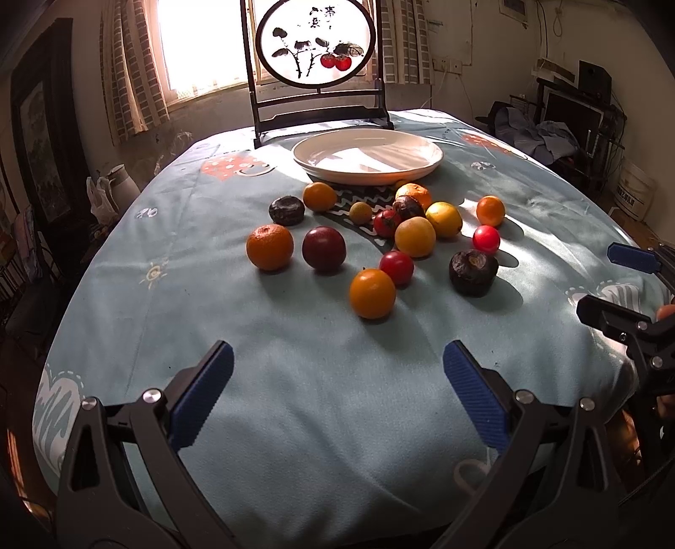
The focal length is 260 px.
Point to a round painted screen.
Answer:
(317, 42)

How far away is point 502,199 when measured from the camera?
0.324 meters

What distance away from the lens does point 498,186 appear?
0.351m

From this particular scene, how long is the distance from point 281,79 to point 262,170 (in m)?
0.331

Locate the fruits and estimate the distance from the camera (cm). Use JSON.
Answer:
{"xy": [386, 221], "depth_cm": 25.4}

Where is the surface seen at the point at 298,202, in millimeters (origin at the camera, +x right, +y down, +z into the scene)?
(-48, -80, 307)

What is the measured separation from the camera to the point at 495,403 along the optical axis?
0.208 feet

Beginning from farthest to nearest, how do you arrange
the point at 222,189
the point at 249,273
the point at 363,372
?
the point at 222,189
the point at 249,273
the point at 363,372

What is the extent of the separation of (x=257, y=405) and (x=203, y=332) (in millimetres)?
84

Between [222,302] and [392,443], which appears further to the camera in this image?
[222,302]

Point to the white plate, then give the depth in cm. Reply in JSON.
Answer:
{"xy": [367, 156], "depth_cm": 43.8}

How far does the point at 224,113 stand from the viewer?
102.0 centimetres

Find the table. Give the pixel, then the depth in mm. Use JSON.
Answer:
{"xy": [295, 422], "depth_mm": 137}

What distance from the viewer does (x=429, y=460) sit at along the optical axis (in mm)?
110

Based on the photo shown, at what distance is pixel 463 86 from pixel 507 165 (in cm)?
114.8

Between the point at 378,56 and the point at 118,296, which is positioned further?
the point at 378,56

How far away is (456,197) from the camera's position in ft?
1.069

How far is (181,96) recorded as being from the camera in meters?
0.895

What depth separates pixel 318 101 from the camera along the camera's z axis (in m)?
1.085

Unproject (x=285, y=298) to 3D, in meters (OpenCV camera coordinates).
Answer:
(-0.045, 0.026, 0.220)

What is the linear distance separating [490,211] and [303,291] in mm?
232
